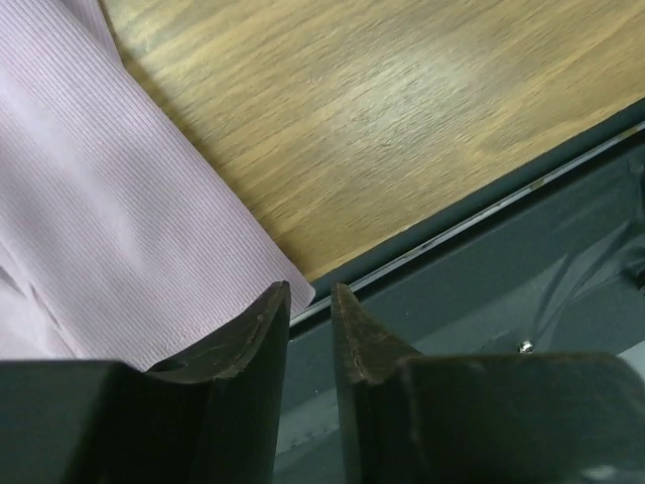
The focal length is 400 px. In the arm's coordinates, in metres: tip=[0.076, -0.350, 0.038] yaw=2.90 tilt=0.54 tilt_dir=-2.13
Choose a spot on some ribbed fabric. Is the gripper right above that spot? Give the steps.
Ribbed fabric: at (131, 251)
Spot straight below the gripper: (300, 262)
Offset right in the picture: about -0.069 m
Offset up in the picture: about 0.011 m
Picture right, in the arm's axes = (cos(yaw), sin(yaw)) = (cos(2.90), sin(2.90)) = (-0.971, 0.239)
Picture up, in the arm's axes = (-sin(yaw), cos(yaw)) = (-0.239, -0.971)
Move = offset right * picture right + offset up * picture up = -0.069 * (-0.971, 0.239) + 0.011 * (-0.239, -0.971) = (0.064, -0.027) m
Goal = tip + move = (0.076, -0.350) + (0.064, -0.027) = (0.140, -0.377) m
Distance to move = sqrt(0.064^2 + (-0.027)^2) = 0.069 m
Lined up (within 0.02 m)? 0.069 >= 0.02, so no
